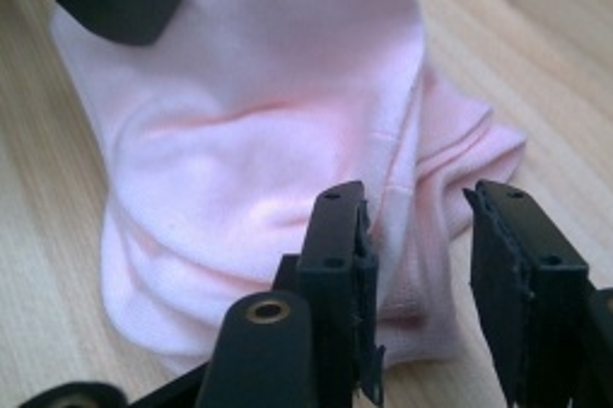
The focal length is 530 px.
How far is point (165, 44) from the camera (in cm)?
9.5
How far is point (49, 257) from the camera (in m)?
0.12
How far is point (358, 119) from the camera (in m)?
0.10
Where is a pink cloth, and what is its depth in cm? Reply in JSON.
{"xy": [285, 97], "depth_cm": 10.3}
